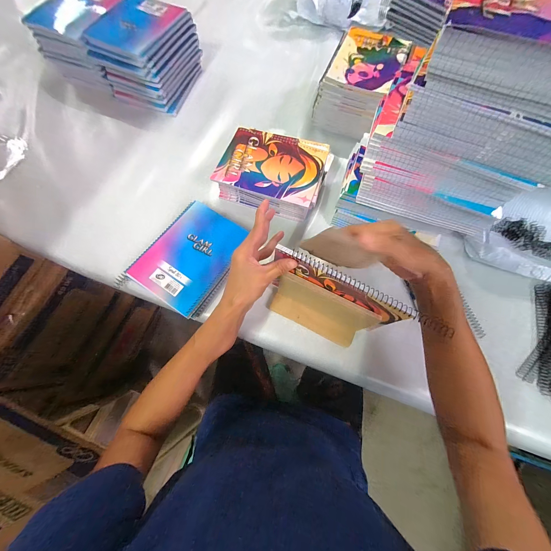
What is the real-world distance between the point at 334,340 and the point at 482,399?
0.203 m

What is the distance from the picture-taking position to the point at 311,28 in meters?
0.740

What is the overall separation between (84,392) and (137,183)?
2.657 feet

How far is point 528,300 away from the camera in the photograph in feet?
1.521

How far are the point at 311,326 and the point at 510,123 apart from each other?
0.357m

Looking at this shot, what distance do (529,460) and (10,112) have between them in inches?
75.91

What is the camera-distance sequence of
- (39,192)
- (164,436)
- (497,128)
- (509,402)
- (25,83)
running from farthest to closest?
(25,83) > (39,192) > (509,402) > (164,436) > (497,128)

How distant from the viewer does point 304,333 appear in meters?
0.428

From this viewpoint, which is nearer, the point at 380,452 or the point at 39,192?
the point at 39,192

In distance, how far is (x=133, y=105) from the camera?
2.031 feet

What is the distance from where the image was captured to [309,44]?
0.718 metres

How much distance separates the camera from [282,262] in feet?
1.048

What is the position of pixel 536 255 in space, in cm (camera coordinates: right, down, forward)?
(54.9, -4.2, 48.7)

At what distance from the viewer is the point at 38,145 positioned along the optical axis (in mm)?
577

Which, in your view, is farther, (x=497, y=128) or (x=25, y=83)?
(x=25, y=83)

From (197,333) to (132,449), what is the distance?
0.151 m

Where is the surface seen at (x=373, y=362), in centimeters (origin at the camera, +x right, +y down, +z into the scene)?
(17.3, 15.4, 40.9)

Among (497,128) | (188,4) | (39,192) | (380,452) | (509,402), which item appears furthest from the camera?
(380,452)

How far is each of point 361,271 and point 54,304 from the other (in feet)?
2.527

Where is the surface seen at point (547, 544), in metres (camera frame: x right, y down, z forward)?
(0.241, 0.239, 0.206)

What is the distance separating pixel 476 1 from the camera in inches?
7.50

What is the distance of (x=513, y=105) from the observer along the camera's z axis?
222 millimetres

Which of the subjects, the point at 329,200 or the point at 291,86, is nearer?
the point at 329,200
